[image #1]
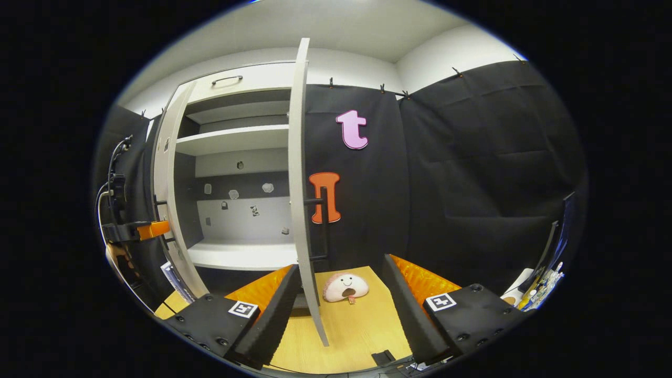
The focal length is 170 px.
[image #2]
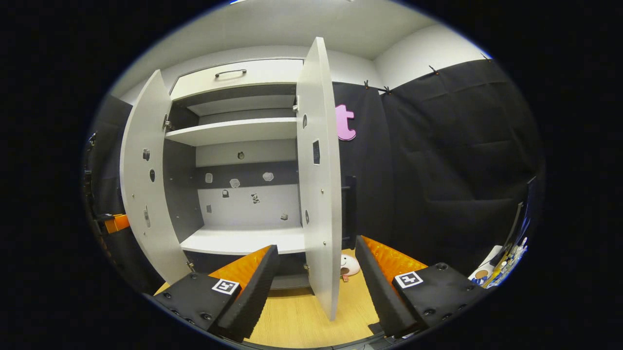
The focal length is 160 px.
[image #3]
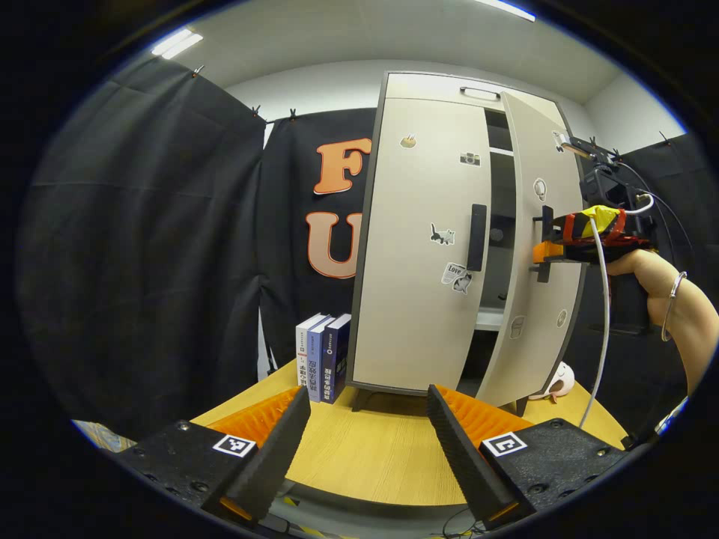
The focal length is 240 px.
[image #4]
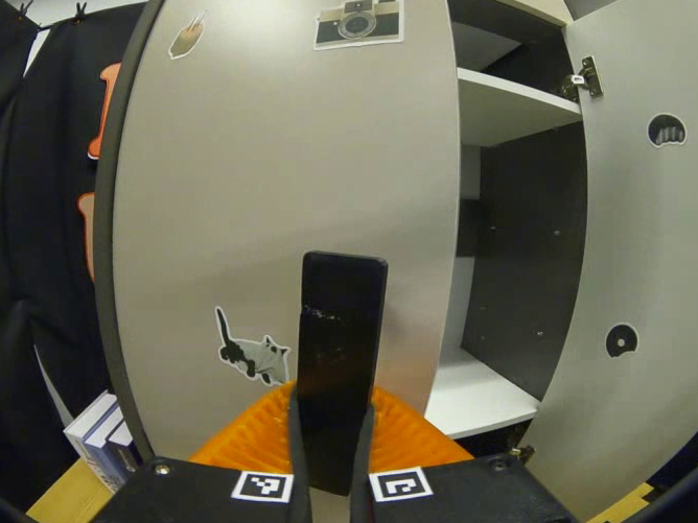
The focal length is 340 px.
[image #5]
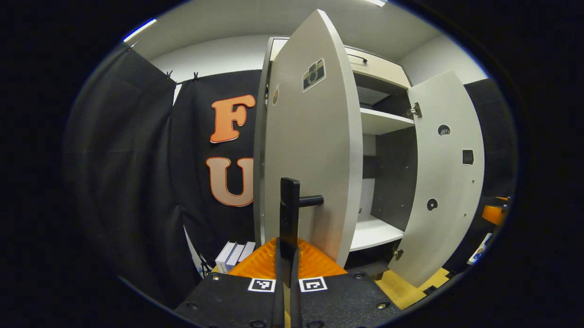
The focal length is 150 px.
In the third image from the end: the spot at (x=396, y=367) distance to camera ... 0.50m
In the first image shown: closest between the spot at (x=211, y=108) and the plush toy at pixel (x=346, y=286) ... The spot at (x=211, y=108)
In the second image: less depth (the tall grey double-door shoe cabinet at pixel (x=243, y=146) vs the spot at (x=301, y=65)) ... The spot at (x=301, y=65)
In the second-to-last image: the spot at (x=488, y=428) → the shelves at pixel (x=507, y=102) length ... 0.46m
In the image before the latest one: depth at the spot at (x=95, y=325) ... 0.68m
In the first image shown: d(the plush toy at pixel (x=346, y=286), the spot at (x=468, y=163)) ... 0.99m
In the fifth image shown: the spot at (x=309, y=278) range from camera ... 0.06m
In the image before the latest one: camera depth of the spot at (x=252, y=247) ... 0.18m
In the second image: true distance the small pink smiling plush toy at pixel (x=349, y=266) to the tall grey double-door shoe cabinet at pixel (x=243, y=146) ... 0.88m
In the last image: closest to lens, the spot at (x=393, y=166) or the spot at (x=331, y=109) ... The spot at (x=331, y=109)
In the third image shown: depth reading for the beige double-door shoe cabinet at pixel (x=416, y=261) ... 0.47m
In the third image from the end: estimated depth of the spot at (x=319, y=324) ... 0.62m
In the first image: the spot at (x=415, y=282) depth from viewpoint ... 0.09m
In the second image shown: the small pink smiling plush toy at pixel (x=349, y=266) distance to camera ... 0.66m
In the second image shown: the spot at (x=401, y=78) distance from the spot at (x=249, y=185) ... 1.81m
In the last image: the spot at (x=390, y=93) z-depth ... 0.44m
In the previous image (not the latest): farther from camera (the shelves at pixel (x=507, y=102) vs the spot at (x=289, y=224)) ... The shelves at pixel (x=507, y=102)
